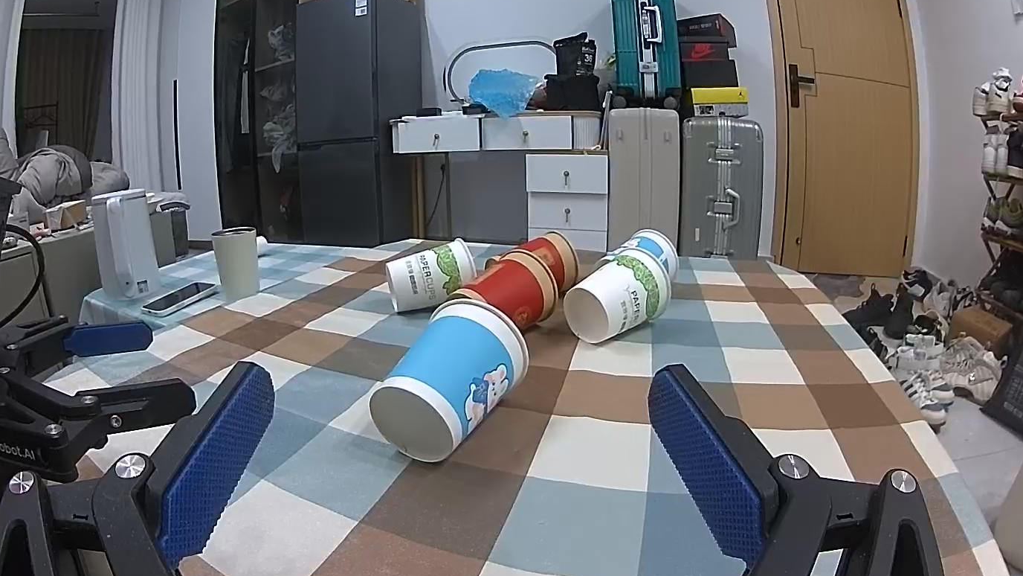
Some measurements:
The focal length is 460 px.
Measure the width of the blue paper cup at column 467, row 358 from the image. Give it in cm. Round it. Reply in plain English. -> The breadth of the blue paper cup at column 467, row 358 is about 6 centimeters.
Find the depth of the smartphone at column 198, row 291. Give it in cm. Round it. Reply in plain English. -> From where the picture was taken, the smartphone at column 198, row 291 is about 80 centimeters away.
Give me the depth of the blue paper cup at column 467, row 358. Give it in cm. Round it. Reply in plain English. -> The blue paper cup at column 467, row 358 appears at a camera distance of 25 centimeters.
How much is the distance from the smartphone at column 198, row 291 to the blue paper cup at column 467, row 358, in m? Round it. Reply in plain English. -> The smartphone at column 198, row 291 and the blue paper cup at column 467, row 358 sit about 0.76 meters from each other.
